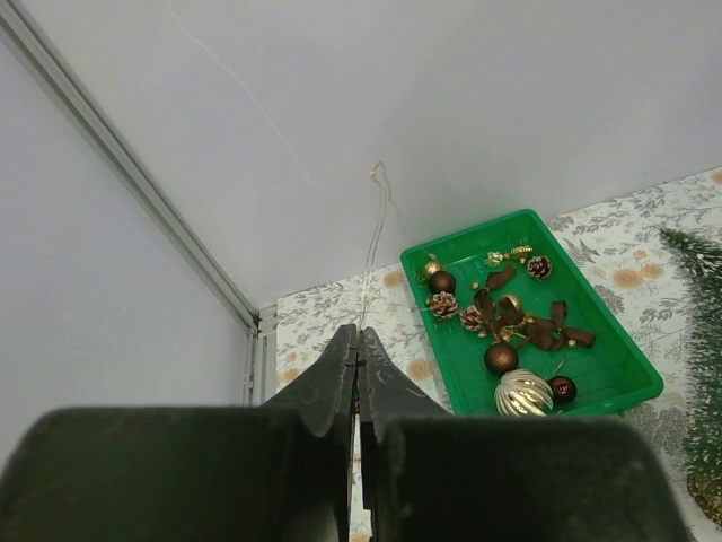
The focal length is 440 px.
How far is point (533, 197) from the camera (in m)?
0.782
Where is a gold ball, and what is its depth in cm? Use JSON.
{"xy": [434, 265], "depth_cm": 78.1}
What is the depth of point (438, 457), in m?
0.031
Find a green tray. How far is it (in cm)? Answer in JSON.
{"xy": [613, 373], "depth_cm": 59.6}
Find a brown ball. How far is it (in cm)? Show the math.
Location: (500, 358)
Edge pixels: (485, 364), (516, 351)
Size in the image = sqrt((516 - 485)^2 + (364 - 351)^2) = 34 px
True size: about 4.8 cm
Distance from the camera = focal length * true size / size in the image = 440 * 4.8 / 34 = 62.1 cm
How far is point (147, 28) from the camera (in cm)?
52.0
